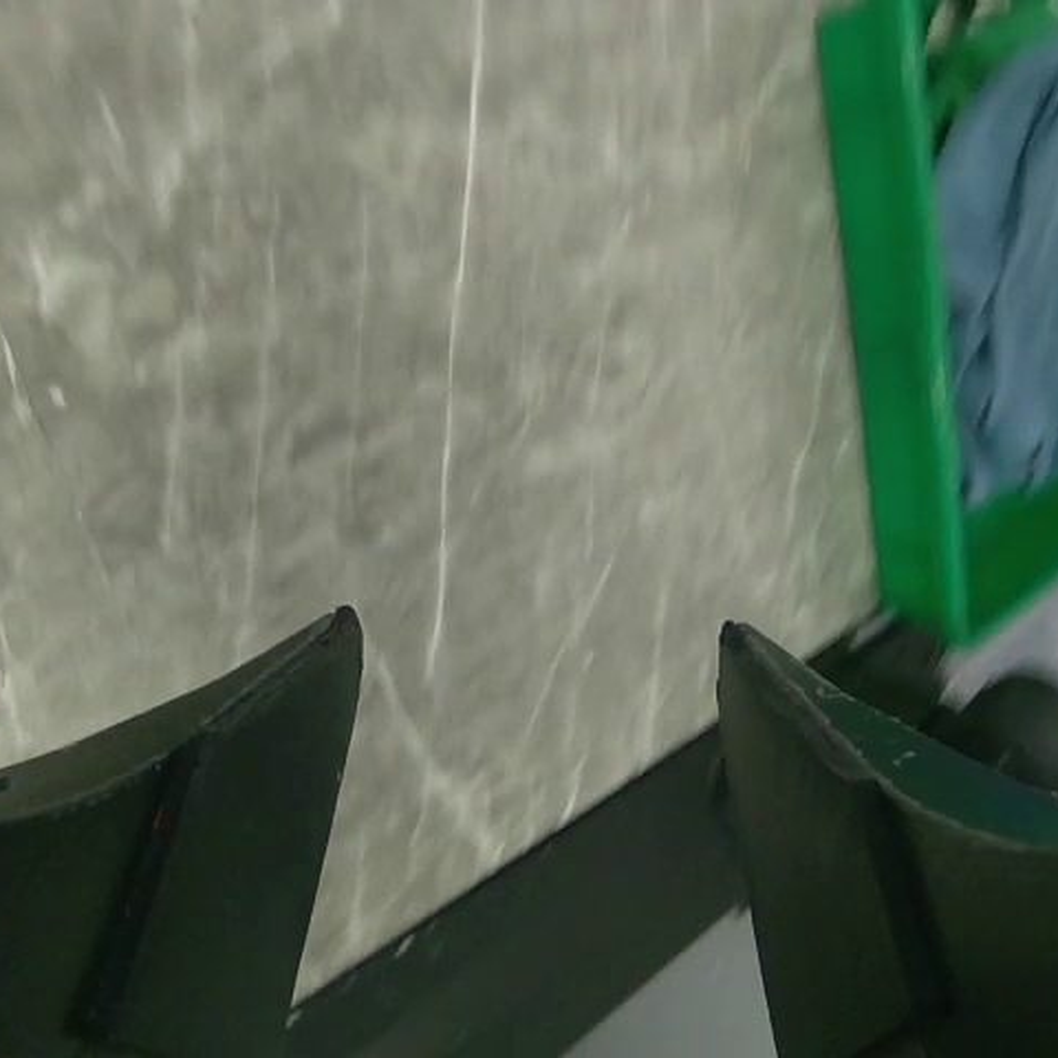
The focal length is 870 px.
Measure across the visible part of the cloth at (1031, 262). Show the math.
True size ≈ 26.0 cm
Opposite edges: (1030, 47), (1034, 488)
Size in the image = √((1034 − 1030)² + (488 − 47)²) = 441 px
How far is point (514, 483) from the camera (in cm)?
37.6
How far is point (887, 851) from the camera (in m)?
0.071
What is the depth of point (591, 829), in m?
0.430
